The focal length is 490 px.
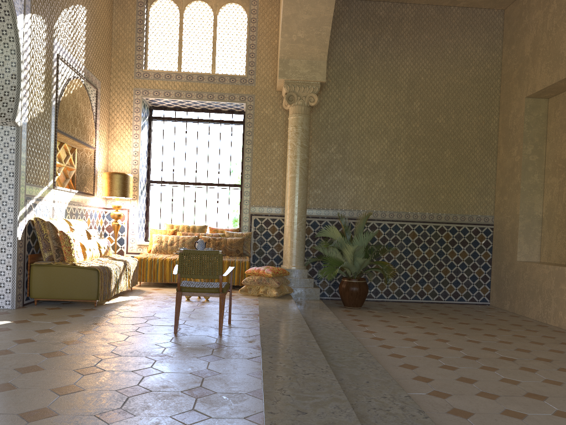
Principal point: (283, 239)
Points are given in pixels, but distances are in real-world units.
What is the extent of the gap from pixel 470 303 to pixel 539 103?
5.63 meters

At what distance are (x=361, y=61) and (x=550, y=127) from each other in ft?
17.1

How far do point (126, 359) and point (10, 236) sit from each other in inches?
166

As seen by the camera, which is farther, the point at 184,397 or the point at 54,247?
the point at 54,247

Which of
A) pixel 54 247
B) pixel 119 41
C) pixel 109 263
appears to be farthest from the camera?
pixel 119 41

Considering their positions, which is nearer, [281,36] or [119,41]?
[281,36]

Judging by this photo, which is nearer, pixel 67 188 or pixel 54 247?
pixel 54 247

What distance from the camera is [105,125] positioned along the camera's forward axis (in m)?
13.0

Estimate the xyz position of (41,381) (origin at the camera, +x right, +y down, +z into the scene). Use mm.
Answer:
(-2321, 1356, 4709)

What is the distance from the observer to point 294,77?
12394 mm

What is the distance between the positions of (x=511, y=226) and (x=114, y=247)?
35.0 ft

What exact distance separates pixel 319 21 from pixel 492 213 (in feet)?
23.4

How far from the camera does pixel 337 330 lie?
8.61 metres

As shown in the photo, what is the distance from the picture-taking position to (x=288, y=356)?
19.8 feet

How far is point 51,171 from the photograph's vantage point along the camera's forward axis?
9.66 metres

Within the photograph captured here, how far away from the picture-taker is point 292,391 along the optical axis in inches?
185

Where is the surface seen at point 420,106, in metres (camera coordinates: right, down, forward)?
(3.85, -3.73, 13.72)

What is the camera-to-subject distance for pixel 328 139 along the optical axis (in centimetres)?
1360

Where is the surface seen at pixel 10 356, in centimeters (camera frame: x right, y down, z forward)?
(-307, 131, 551)

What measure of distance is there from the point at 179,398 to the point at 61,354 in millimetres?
2100

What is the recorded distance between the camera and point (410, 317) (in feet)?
37.4

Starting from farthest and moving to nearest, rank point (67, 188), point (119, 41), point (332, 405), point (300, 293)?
1. point (119, 41)
2. point (300, 293)
3. point (67, 188)
4. point (332, 405)

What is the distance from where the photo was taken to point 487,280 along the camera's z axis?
45.8 ft
